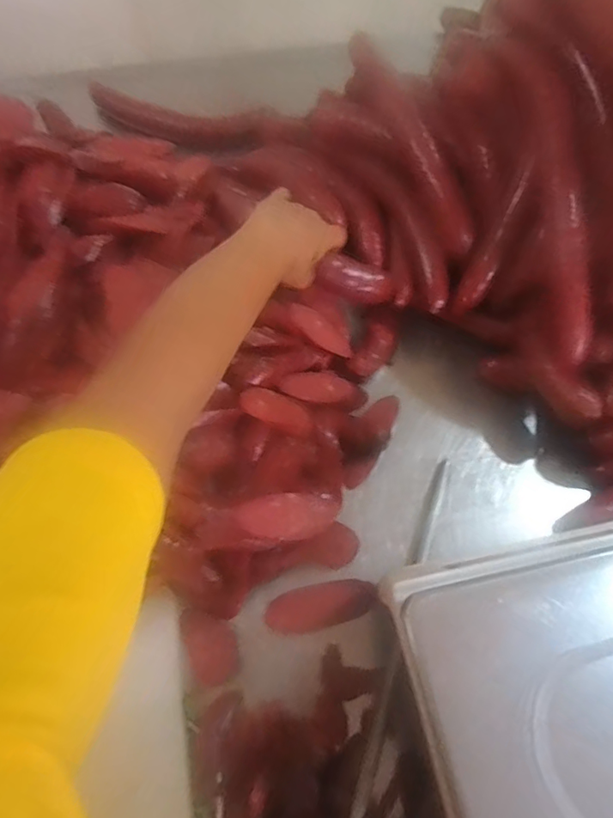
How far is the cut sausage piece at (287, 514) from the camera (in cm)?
40.6
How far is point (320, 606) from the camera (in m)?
0.427
